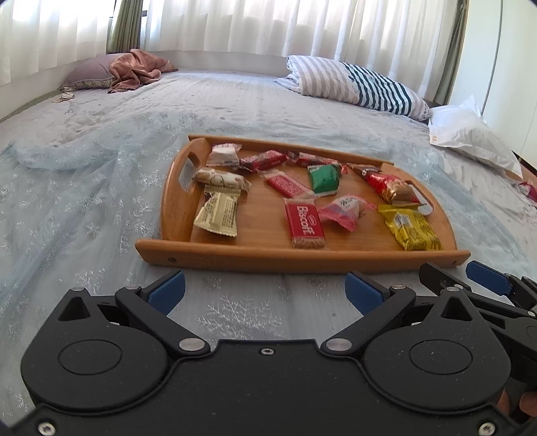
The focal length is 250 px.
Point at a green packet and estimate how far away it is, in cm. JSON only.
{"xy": [323, 178], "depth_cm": 33.0}
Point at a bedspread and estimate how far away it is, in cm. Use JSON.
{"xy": [84, 188], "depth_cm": 25.0}
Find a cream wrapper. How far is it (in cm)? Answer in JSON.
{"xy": [217, 215], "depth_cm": 24.4}
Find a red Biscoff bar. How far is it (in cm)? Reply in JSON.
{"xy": [304, 225], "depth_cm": 25.2}
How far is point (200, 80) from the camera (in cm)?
104.2
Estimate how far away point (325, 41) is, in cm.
134.2
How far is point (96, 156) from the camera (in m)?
0.29
